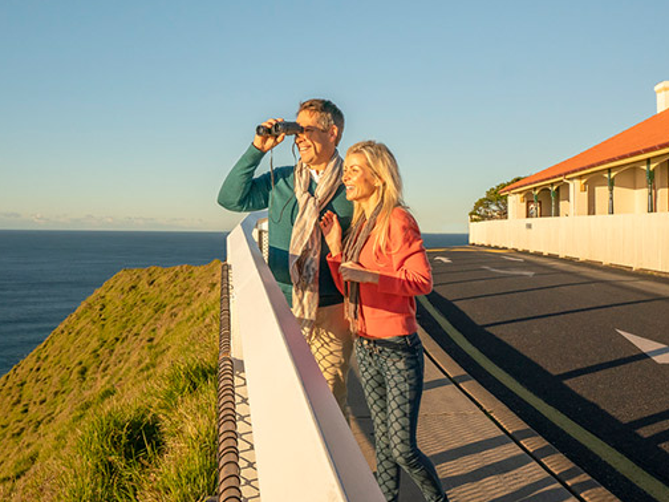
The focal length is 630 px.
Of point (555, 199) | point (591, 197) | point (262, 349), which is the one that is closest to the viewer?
point (262, 349)

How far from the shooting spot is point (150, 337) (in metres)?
14.2

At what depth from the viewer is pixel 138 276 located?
22431 millimetres

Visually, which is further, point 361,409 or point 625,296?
point 625,296

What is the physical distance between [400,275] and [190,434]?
2.02m

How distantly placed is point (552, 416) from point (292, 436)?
4.40 metres

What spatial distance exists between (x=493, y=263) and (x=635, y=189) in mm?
10038

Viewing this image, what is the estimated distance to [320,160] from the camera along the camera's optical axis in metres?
2.92

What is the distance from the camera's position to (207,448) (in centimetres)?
365

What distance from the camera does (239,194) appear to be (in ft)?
10.4

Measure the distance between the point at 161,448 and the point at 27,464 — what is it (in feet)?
24.0

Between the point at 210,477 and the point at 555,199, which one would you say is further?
the point at 555,199

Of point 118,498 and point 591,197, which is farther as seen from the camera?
point 591,197

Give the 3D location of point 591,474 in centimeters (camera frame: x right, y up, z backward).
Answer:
(163, -142, -394)

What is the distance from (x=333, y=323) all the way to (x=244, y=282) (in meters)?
0.57

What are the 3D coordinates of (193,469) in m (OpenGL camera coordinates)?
(-0.77, -1.20, -3.44)

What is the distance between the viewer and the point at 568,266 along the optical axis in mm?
17705

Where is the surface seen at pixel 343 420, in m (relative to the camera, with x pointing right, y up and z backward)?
(0.02, -0.32, -1.20)

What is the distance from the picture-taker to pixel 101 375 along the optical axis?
1495 cm

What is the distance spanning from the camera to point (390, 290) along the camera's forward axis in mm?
2597

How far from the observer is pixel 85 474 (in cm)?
408

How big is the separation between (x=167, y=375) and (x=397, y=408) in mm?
3577

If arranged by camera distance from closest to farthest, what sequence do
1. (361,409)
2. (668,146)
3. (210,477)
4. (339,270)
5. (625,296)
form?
(339,270) < (210,477) < (361,409) < (625,296) < (668,146)
